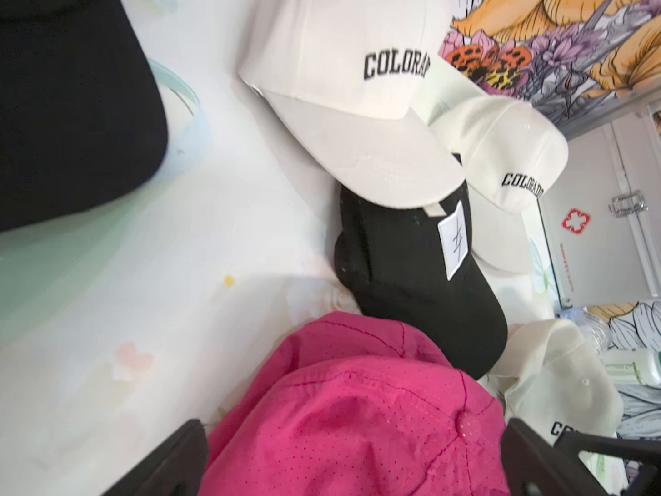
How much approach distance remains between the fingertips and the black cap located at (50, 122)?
9.3 cm
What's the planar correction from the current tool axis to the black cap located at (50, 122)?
left by 14.4 cm, up by 7.9 cm
